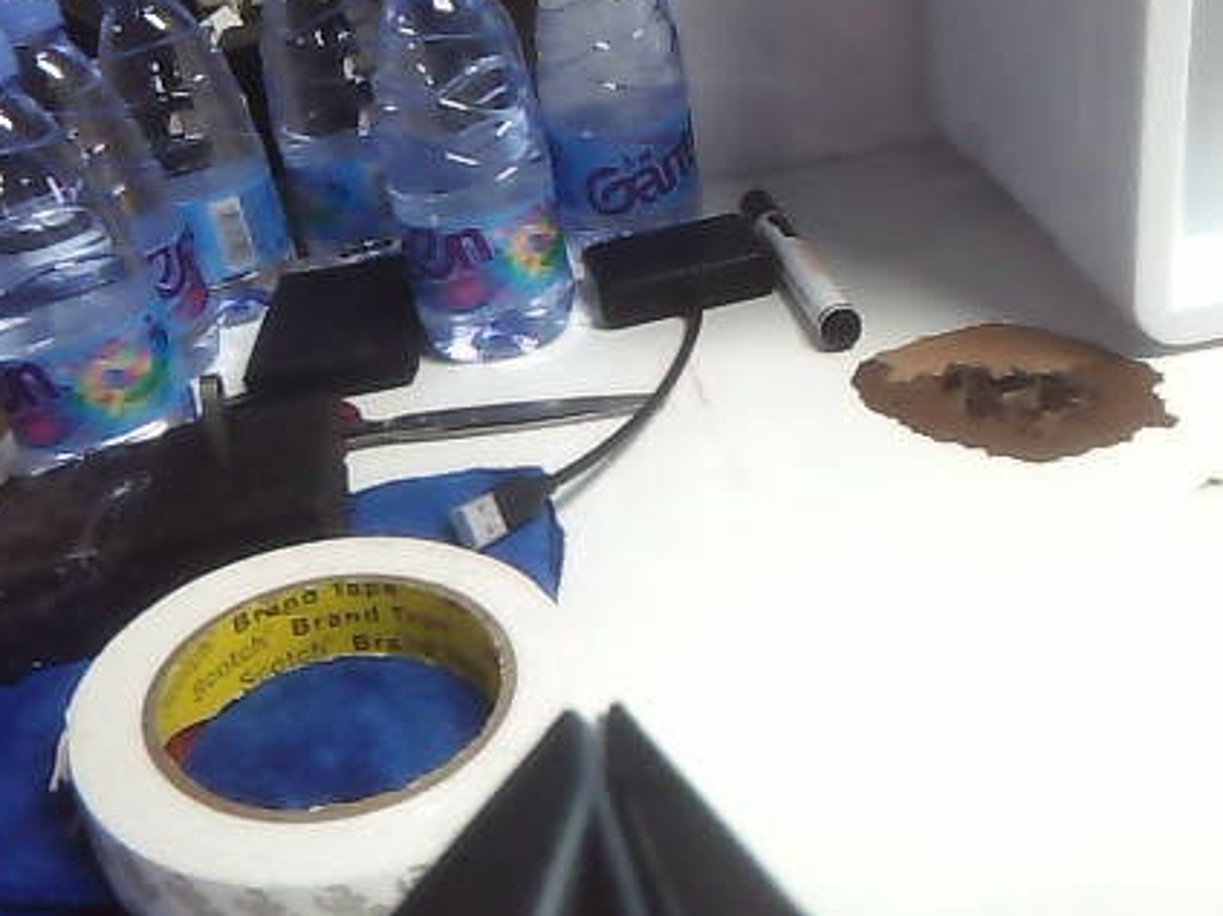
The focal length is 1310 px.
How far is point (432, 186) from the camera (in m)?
0.51
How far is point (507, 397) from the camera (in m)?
0.52
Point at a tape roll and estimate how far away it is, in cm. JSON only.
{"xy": [252, 885], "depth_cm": 25.3}
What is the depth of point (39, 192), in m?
0.46
